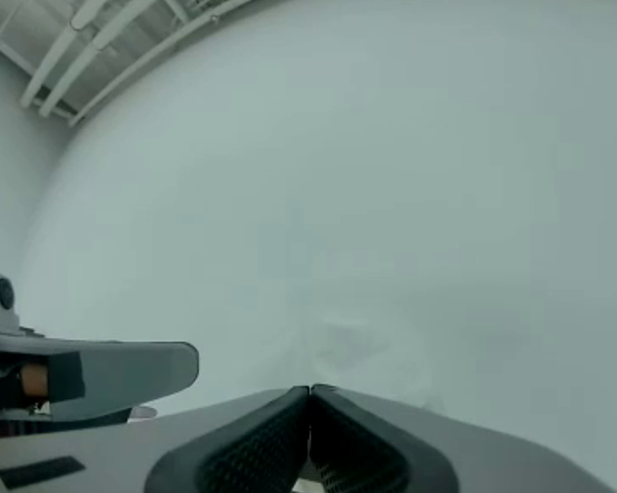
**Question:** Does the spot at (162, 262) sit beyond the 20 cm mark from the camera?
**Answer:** Yes

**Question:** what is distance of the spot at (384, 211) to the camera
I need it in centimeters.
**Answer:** Roughly 33.8 cm

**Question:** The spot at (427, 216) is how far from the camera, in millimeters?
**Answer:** Roughly 313 mm

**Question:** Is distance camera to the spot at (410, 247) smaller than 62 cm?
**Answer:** Yes

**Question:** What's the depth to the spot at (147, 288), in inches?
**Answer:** Roughly 18.1 in

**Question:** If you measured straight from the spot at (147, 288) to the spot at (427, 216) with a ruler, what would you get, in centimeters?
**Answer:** Roughly 51.2 cm

